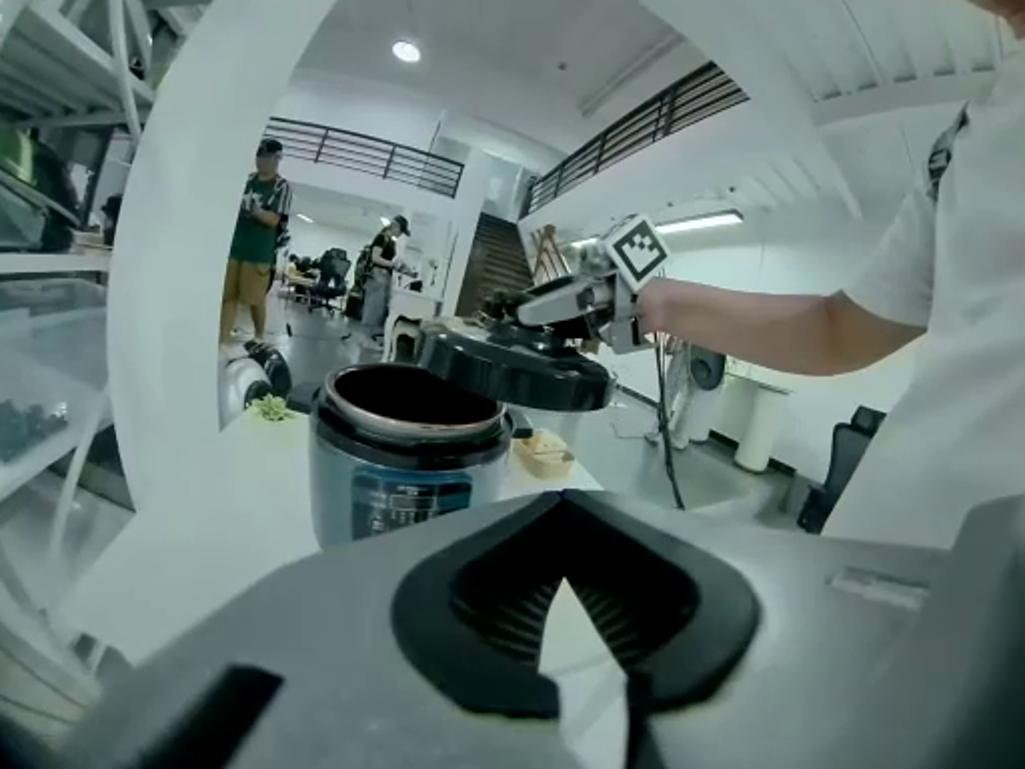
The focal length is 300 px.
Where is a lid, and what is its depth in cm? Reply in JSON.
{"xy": [499, 361], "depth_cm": 26.2}
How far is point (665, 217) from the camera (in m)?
3.721
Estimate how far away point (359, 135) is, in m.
4.496
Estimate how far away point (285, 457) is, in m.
0.415
